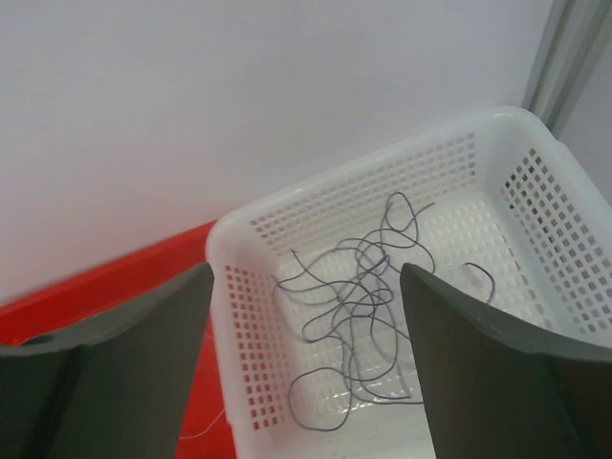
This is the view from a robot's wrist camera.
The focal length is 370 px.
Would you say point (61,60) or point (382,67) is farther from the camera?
Point (382,67)

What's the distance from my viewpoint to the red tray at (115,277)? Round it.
49 centimetres

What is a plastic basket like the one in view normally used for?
Holding or storing small items

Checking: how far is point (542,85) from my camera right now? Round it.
34 centimetres

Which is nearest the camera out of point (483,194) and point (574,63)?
Point (574,63)

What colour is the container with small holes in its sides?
The container with small holes in its sides is white.

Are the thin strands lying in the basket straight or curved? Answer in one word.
Curved

